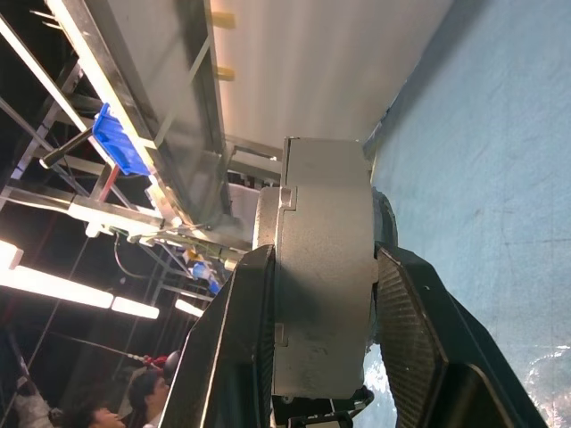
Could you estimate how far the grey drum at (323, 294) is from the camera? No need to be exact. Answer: 4 in, roughly.
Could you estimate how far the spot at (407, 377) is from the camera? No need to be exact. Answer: 3 in, roughly.
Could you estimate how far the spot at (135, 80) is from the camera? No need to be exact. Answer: 19 in, roughly.
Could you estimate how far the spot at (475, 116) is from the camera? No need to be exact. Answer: 14 in, roughly.
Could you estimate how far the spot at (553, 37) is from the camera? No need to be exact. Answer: 11 in, roughly.
